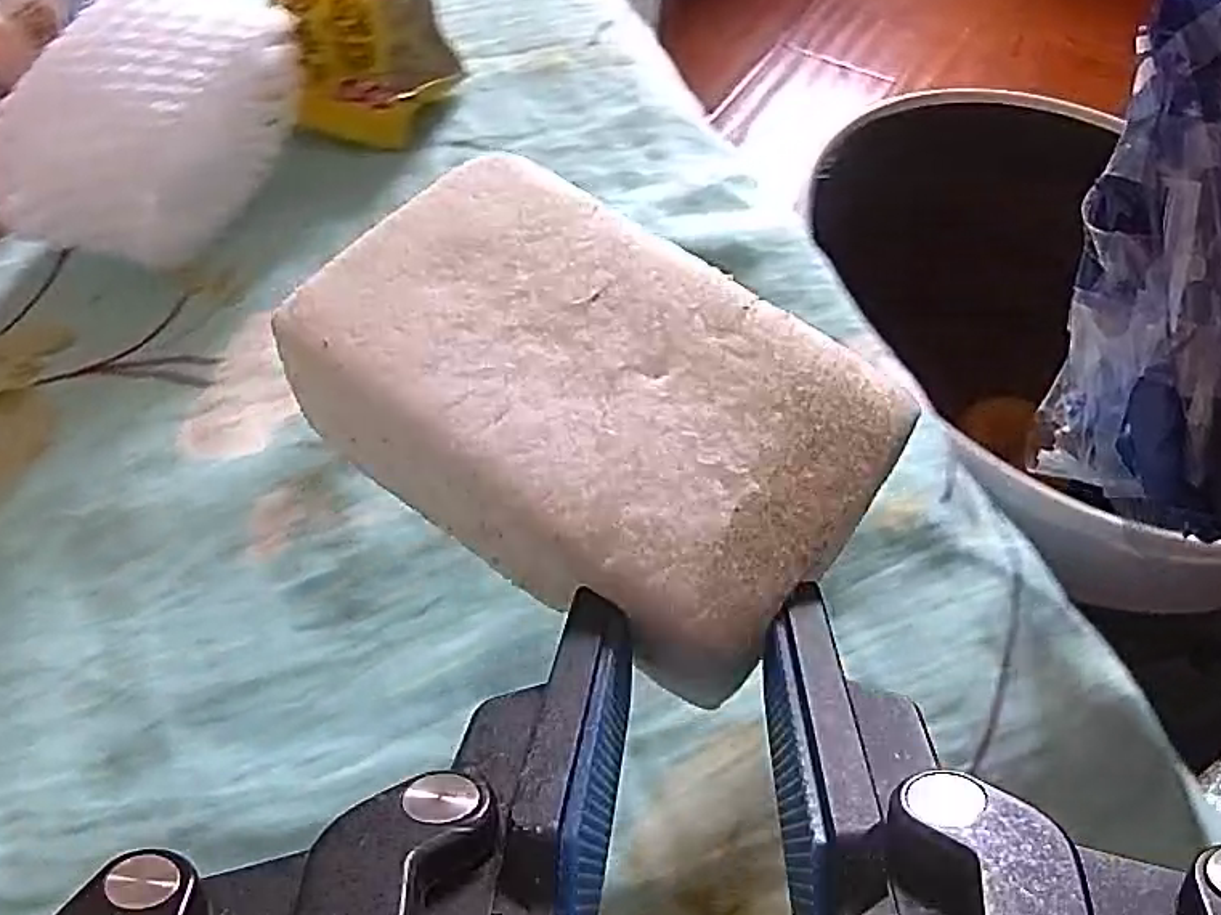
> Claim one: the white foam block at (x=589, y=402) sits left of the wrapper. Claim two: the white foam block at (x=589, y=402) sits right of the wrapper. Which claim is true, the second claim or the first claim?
the first claim
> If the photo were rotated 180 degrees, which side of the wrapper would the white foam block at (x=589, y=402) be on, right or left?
right
